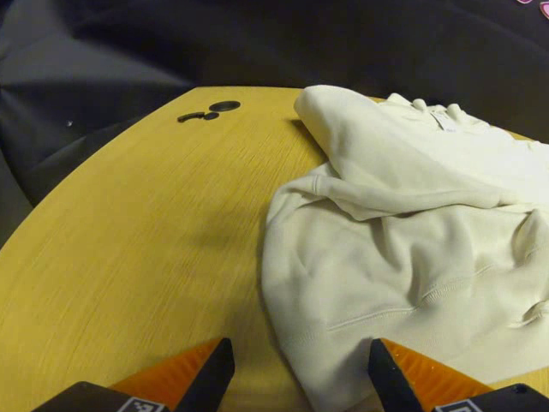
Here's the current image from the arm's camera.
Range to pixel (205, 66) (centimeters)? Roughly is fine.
Roughly 49 centimeters.
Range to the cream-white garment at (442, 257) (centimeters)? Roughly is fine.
Roughly 16 centimeters.
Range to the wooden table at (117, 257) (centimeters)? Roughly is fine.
Roughly 20 centimeters.
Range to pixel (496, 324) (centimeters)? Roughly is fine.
Roughly 11 centimeters.
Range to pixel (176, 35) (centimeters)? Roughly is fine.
Roughly 42 centimeters.
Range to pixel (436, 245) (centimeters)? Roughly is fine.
Roughly 16 centimeters.
